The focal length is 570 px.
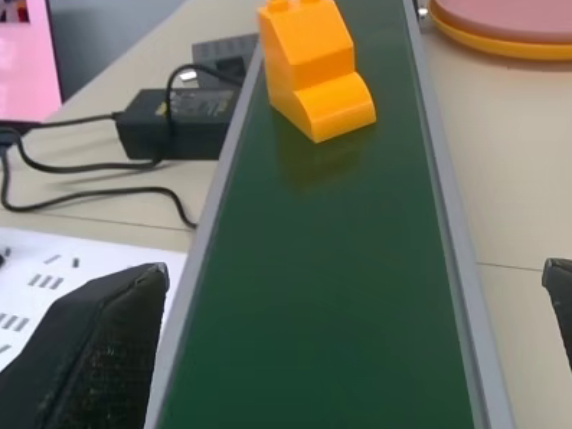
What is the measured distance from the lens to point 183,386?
162 mm

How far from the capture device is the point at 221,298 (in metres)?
0.189

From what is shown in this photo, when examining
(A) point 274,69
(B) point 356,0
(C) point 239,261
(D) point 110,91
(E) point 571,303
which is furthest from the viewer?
(D) point 110,91

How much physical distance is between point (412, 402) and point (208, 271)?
0.087 meters

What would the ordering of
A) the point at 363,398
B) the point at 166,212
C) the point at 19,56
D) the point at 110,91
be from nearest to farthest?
the point at 363,398 → the point at 166,212 → the point at 110,91 → the point at 19,56

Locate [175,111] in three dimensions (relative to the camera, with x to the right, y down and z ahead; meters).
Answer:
(-0.074, -0.069, 0.389)

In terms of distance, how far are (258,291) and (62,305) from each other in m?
0.113

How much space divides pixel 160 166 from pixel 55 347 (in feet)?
1.088

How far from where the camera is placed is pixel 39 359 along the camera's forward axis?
6.8cm

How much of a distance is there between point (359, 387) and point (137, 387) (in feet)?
0.274

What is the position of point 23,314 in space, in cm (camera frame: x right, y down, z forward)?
(-11.7, 4.5, 25.7)

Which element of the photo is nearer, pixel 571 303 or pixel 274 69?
pixel 571 303

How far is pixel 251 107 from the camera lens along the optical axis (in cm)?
30.1

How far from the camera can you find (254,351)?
0.168 metres

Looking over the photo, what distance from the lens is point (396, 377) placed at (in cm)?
15.3

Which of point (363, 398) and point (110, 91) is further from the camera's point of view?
point (110, 91)

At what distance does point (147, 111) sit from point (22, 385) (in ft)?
1.129

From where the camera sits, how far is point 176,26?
23.71 inches

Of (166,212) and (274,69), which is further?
(166,212)

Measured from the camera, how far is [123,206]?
0.359m

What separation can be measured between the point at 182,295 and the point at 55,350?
0.126m

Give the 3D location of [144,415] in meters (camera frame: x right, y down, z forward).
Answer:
(-0.021, 0.030, 0.086)

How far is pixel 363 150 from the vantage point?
250mm
